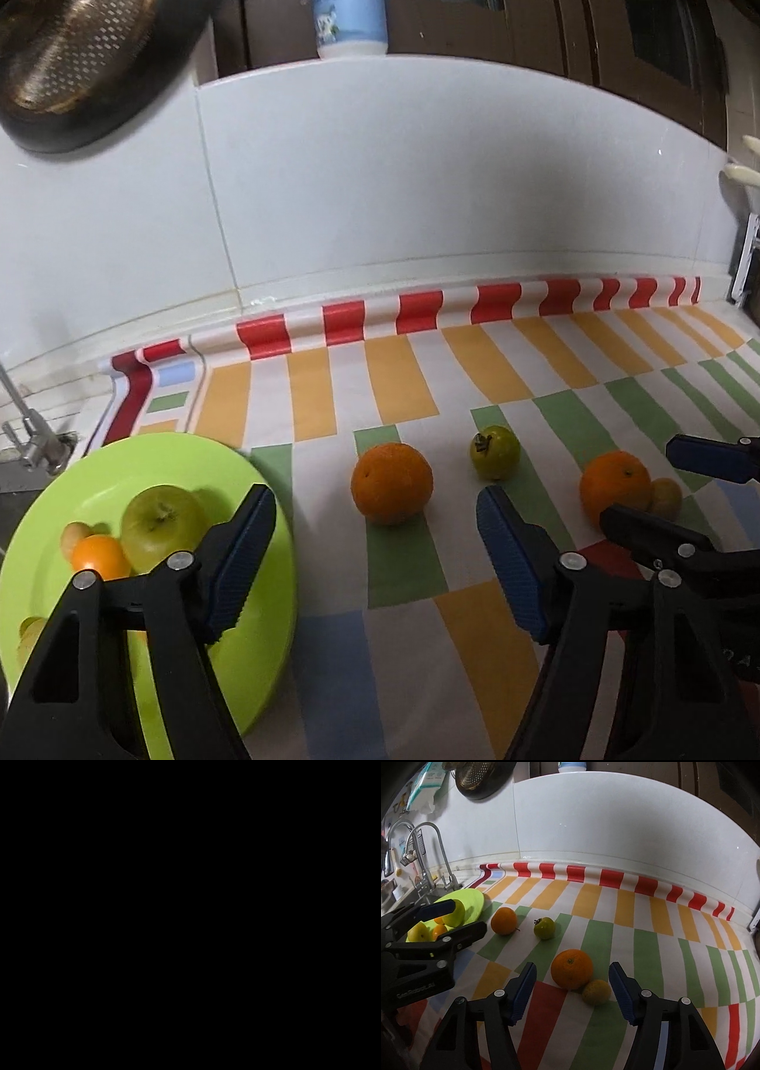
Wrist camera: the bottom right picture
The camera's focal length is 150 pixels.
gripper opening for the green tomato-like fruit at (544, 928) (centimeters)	2.8
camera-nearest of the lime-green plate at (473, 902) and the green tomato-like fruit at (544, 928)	green tomato-like fruit
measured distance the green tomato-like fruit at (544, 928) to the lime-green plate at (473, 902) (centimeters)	18.1
